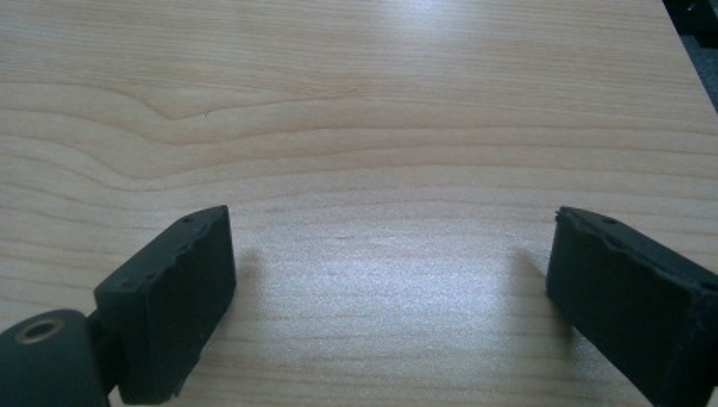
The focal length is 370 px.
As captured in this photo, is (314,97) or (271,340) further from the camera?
(314,97)

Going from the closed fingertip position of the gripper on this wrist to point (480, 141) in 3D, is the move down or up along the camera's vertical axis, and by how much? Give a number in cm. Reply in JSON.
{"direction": "up", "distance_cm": 2.7}

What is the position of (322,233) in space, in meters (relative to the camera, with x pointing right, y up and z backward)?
(-0.011, -0.009, -0.109)

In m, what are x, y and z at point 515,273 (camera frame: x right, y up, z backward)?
(0.044, -0.020, -0.103)

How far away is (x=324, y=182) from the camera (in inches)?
4.60

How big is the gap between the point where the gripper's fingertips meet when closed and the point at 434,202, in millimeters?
16

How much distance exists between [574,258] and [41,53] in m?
0.196

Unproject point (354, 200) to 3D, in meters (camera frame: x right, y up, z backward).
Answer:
(-0.001, 0.001, -0.114)

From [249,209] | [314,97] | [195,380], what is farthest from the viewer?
[314,97]

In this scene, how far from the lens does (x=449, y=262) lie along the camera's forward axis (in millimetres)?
105

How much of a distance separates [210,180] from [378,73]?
0.235 feet

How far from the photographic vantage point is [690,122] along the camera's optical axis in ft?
0.420

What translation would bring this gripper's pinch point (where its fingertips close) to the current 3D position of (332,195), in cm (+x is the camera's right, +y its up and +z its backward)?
(-1.7, 0.9, -0.2)

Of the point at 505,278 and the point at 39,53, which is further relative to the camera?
the point at 39,53

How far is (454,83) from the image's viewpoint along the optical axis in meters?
0.136

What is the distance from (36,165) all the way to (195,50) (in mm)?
68

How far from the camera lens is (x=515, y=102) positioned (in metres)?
0.132

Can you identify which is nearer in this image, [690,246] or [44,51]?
[690,246]

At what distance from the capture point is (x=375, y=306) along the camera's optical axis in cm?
10.0

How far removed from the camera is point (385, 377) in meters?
0.091

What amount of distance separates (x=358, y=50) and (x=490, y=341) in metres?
0.113

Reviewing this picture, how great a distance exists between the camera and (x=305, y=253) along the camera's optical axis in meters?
0.106

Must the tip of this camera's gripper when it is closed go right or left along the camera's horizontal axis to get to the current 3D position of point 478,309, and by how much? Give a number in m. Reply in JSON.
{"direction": "right", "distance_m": 0.024}

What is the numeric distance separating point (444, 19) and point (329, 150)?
0.080 m

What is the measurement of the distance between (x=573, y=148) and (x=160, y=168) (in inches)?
5.39

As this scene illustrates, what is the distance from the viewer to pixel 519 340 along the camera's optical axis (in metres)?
0.096

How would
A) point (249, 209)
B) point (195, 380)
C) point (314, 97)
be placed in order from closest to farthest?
point (195, 380), point (249, 209), point (314, 97)
